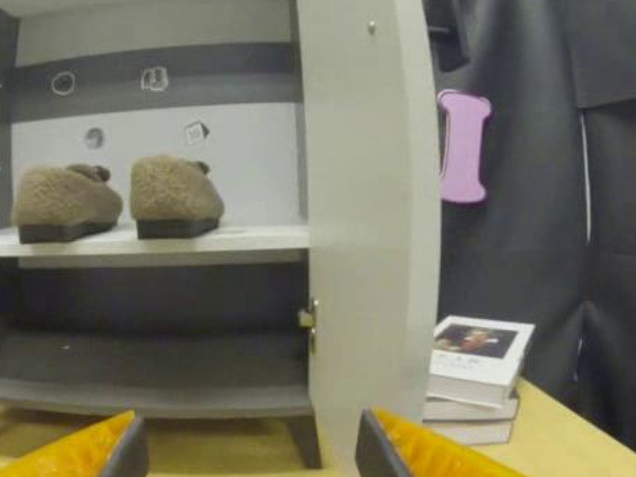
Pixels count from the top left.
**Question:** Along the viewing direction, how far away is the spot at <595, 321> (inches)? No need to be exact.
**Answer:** Close to 41 inches.

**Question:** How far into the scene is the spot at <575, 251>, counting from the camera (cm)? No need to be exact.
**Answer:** I'd say 105 centimetres.

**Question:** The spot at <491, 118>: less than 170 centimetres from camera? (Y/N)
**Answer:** Y

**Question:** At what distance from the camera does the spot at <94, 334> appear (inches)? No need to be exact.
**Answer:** 25 inches or so.

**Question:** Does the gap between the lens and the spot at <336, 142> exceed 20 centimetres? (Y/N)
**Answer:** Y

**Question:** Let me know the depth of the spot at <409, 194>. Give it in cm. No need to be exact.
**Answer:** 19 centimetres, roughly.

